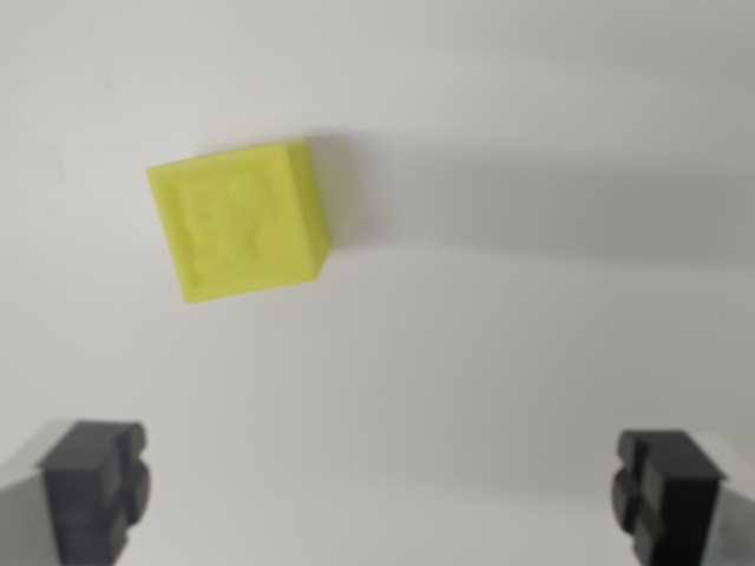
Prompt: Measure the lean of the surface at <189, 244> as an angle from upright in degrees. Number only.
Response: 83

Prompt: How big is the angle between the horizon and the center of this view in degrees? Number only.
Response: 75

